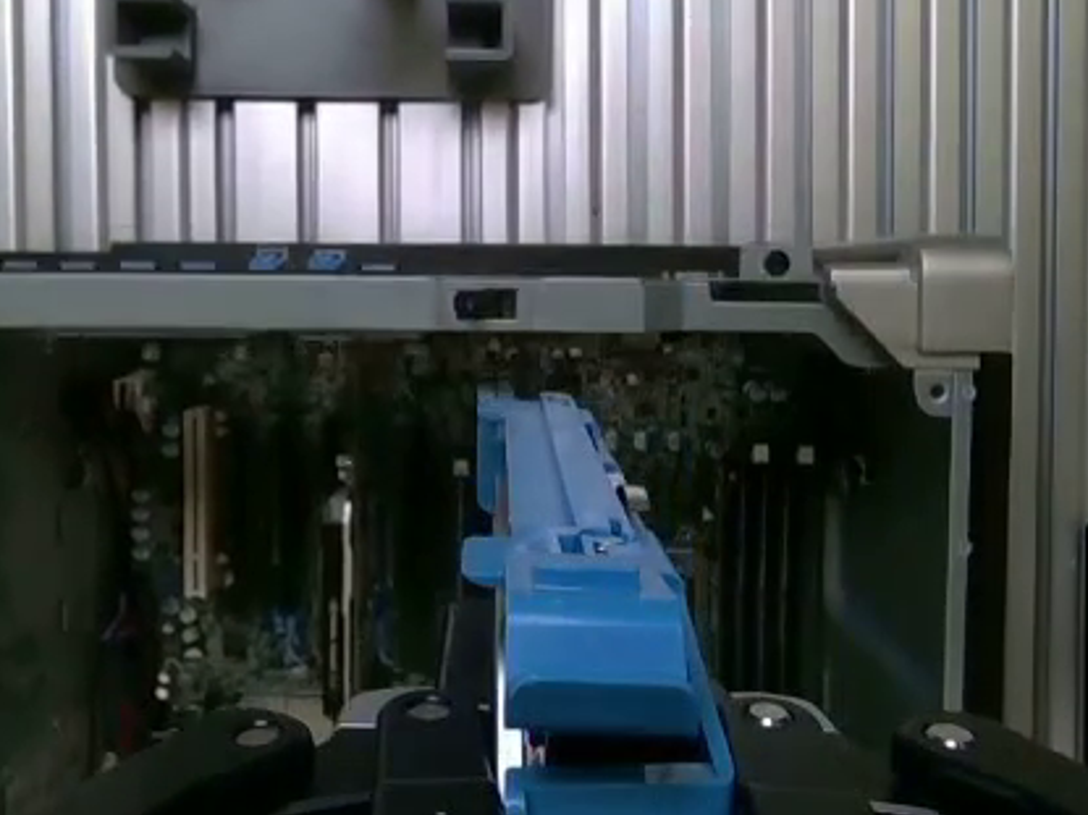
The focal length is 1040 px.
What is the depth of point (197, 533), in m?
0.476
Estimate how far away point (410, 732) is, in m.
0.108
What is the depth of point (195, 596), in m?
0.476
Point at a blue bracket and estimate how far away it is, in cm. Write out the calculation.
Pixel: (601, 664)
Edge pixels: (504, 673), (695, 640)
Span in the image = √((695 - 504)² + (673 - 640)²) = 194 px
True span ≈ 2.2 cm
Distance from the camera = focal length × true span / span in the image = 1040 × 2.2 / 194 = 11.8 cm
